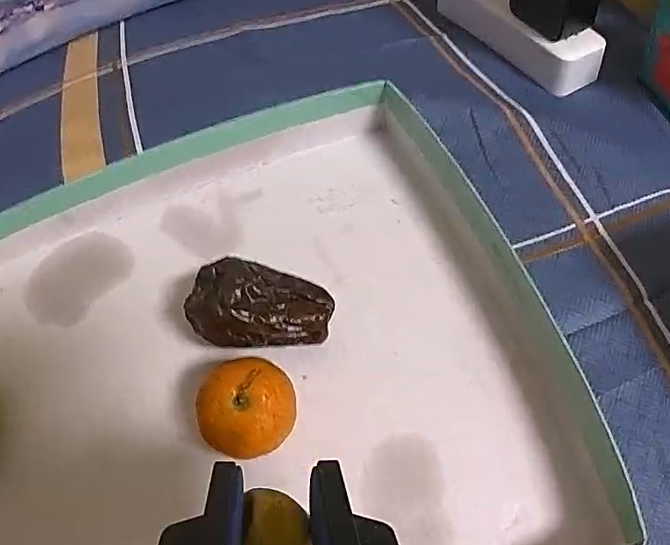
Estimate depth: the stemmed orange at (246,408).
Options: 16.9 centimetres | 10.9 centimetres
16.9 centimetres
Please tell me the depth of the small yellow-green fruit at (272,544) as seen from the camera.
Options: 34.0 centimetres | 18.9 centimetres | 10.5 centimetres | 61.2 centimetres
10.5 centimetres
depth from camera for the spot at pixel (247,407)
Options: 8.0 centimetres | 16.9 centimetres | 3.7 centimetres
16.9 centimetres
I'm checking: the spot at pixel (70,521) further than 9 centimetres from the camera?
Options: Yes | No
Yes
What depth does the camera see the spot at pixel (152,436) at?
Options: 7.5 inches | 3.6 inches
7.5 inches
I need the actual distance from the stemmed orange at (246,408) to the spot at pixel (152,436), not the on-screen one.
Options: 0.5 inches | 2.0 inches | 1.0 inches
2.0 inches
